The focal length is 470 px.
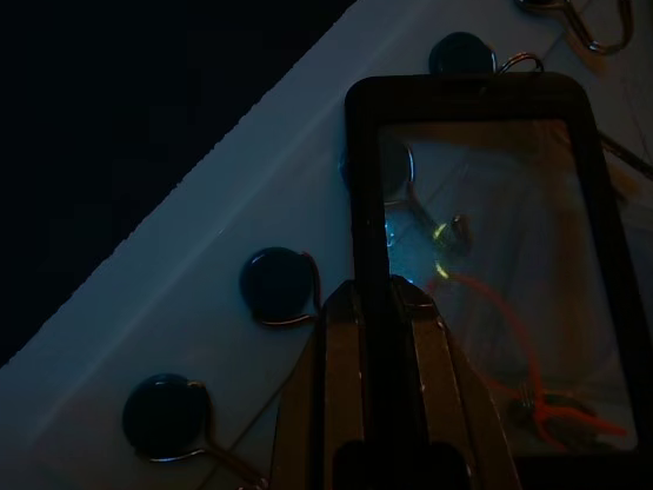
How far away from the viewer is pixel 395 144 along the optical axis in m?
0.13

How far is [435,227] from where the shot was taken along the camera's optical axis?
0.13 meters

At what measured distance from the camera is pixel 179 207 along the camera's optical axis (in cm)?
12.7

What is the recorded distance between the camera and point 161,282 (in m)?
0.12

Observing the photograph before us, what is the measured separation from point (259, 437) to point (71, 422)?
4.5cm

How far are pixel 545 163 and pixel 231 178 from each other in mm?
89

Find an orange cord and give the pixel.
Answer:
(537, 386)

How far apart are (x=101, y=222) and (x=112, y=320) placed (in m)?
0.03

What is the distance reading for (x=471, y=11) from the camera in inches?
5.82

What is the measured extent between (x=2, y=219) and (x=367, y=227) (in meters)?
0.09

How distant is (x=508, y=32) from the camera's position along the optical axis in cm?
15.0

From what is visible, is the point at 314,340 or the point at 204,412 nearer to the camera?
the point at 314,340

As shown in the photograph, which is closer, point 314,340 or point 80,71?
point 314,340

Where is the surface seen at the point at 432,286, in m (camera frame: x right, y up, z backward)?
(0.028, -0.011, -0.124)

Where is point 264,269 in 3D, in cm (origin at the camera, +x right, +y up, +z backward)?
(-1.6, -0.6, -12.4)

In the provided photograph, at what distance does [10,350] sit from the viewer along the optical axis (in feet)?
0.38

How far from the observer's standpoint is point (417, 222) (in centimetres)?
12.7
